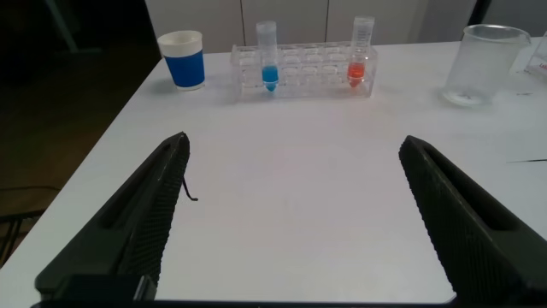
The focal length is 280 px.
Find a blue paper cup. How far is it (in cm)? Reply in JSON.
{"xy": [181, 46], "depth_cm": 46.3}
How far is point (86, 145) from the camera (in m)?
1.720
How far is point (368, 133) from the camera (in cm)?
40.0
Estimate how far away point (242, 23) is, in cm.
127.6
